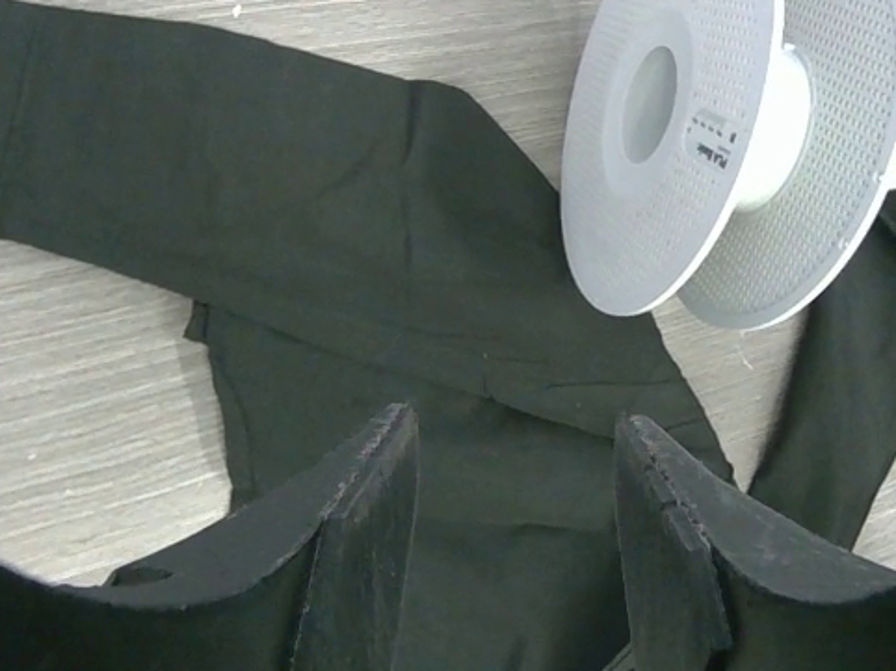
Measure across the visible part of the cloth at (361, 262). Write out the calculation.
Actual span ≈ 21.3 cm
Edge pixels: (221, 413), (494, 121)
Span in the image = √((494 − 221)² + (413 − 121)²) = 400 px
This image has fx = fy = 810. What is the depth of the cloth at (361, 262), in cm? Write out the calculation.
Depth = focal length × actual span / span in the image = 810 × 21.3 / 400 = 43.1 cm
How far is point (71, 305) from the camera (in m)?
0.381
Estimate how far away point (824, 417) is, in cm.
50.1
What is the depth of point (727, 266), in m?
0.407
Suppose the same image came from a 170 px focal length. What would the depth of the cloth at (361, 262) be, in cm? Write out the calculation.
Depth = focal length × actual span / span in the image = 170 × 21.3 / 400 = 9.1 cm
